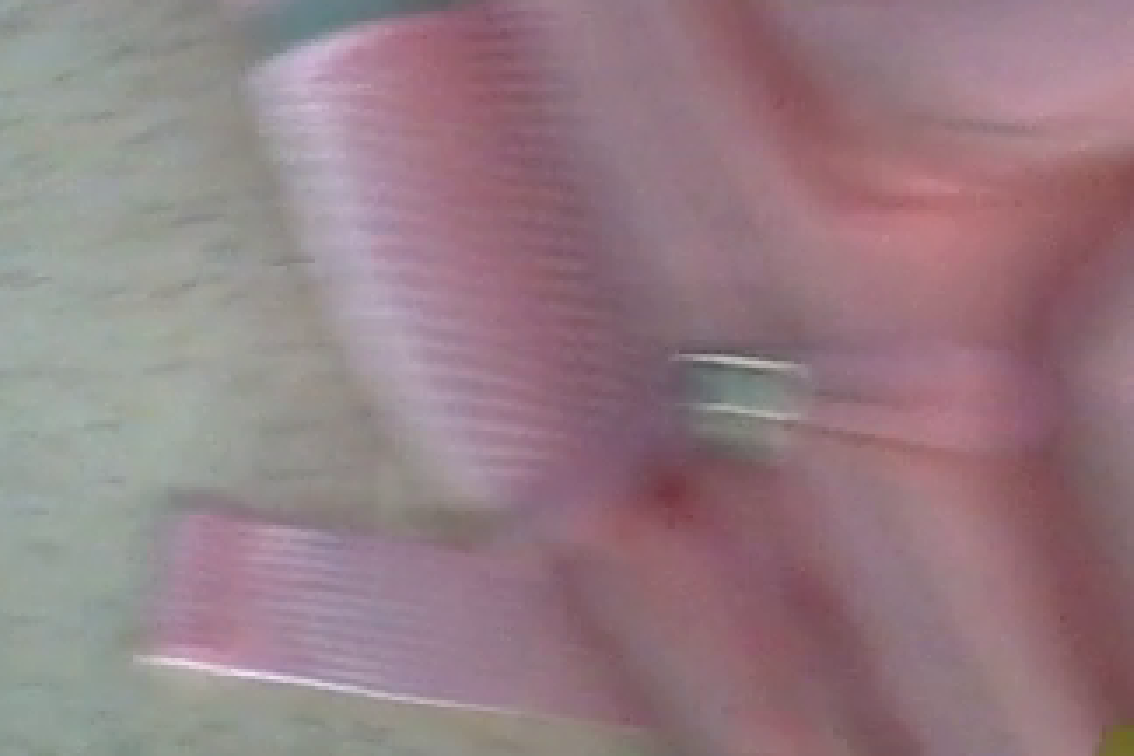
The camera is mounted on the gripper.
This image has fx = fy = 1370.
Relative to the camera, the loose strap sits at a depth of 0.234 m.
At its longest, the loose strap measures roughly 0.073 m.
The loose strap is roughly 0.027 m across.
